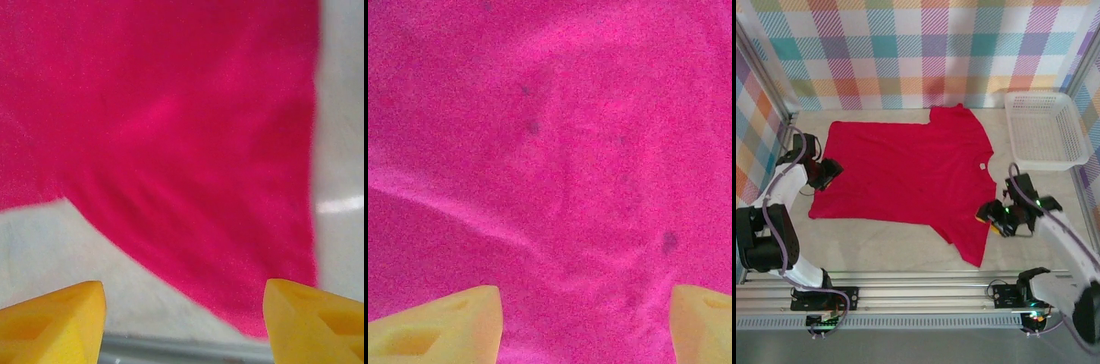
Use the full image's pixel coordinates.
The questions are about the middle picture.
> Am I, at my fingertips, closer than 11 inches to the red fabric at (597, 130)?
Yes
